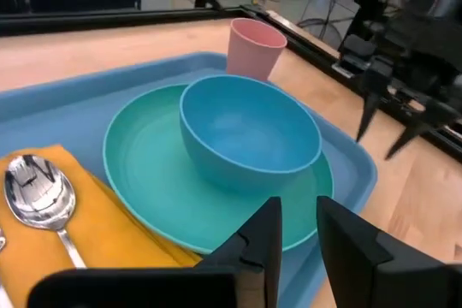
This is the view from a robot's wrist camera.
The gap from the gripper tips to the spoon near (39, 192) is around 23.8 centimeters.
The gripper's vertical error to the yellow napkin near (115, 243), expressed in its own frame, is 9.6 centimeters down.
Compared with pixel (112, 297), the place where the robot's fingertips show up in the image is higher.
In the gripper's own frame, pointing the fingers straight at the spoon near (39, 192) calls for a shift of 20.5 centimeters left and 5.2 centimeters down.
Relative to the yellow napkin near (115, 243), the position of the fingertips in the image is higher.
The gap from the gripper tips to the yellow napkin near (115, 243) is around 20.0 centimeters.
